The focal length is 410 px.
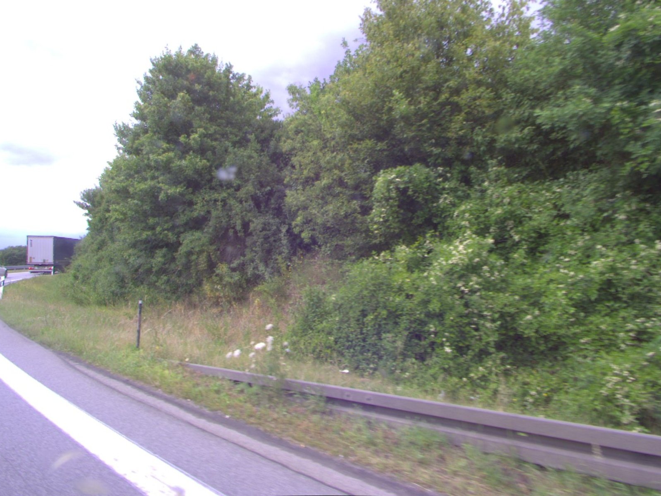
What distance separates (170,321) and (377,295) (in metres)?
6.13

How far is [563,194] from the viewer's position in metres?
6.77

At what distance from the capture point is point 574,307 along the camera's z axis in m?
5.66

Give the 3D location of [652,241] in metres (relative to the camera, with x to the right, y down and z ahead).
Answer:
(4.49, -0.09, 5.72)

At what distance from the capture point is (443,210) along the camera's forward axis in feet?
26.0

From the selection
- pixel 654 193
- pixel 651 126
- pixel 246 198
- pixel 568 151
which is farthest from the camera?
pixel 246 198

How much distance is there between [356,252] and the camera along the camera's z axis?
930cm

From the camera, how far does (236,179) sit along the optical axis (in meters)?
12.8

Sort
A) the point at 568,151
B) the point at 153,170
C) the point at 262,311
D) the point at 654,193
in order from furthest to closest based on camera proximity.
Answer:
the point at 153,170 → the point at 262,311 → the point at 568,151 → the point at 654,193

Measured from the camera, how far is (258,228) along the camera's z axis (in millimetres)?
11562

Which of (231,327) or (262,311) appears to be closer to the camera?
(231,327)

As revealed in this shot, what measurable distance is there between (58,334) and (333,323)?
17.0ft

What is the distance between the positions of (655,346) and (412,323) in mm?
3015

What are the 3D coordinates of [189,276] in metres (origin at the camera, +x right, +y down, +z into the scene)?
(-4.55, 0.88, 12.97)

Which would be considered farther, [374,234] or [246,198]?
[246,198]

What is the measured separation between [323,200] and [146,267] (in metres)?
6.62

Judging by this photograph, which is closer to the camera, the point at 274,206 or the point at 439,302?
the point at 439,302

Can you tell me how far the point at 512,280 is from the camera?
6.18m

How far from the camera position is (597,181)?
5974mm

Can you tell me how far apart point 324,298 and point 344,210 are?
235cm

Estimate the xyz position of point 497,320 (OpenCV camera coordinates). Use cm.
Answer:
(255, 107, 622)

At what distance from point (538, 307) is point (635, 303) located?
3.85 feet

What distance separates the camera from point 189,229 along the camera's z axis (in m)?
13.4
